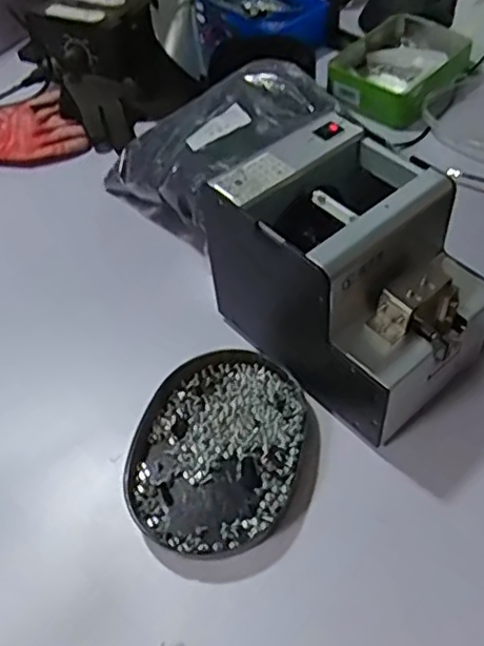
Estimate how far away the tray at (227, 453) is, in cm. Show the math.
Opposite edges: (215, 351), (215, 556)
Actual span ≈ 15.0 cm
Apparent span = 556 − 351 = 205 px
Focal length ≈ 660 px
Depth = focal length × actual span / apparent span = 660 × 15.0 / 205 = 48.3 cm
